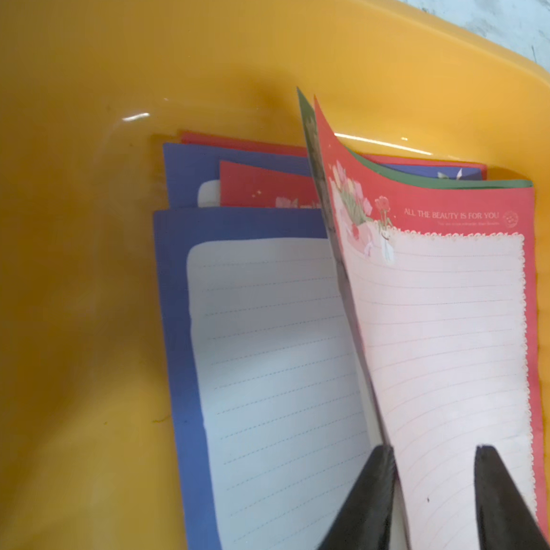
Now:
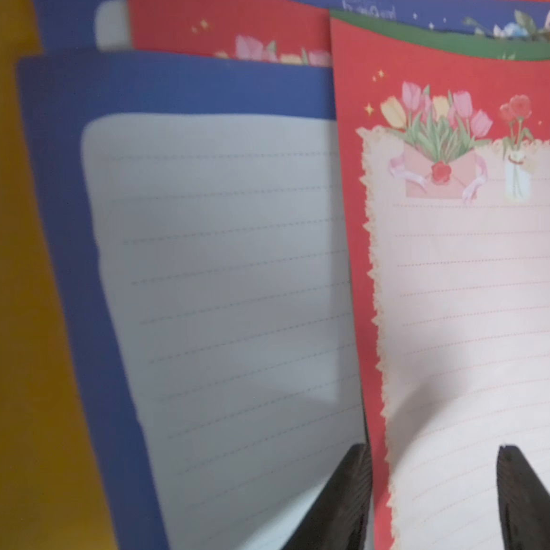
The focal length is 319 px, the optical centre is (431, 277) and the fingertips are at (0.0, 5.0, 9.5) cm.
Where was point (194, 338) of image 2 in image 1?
[240, 374]
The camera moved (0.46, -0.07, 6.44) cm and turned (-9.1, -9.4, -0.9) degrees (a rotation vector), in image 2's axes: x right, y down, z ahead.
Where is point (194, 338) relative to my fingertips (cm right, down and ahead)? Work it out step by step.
Match in image 1: (240, 374)
Lens distortion: small
Corrected for the turn = (240, 374) rotated by (9.1, 9.4, 0.9) degrees = (309, 313)
Disparity in x = 309 − 194 = 115 px
Pixels from centre = 309 − 431 = -122 px
Depth = (focal length × move right − pixels from centre × move ahead) / disparity = (319 × 0.46 − (-122) × 6.44) / 115 = (146.74 − (-785.68)) / 115 = 932.42 / 115 = 8.1 cm
Right of the camera = (x − centre x) × depth / focal length = (194 − 431) × 8.1 / 319 = -6.0 cm
Down from the camera = (y − centre y) × depth / focal length = (338 − 277) × 8.1 / 319 = 1.5 cm
Offset = (right, down, depth) − fingertips = (-6.0, 1.5, 8.1) − (0.0, 5.0, 9.5) = (-6.0, -3.5, -1.4) cm
Is that point where the fingertips would close? no
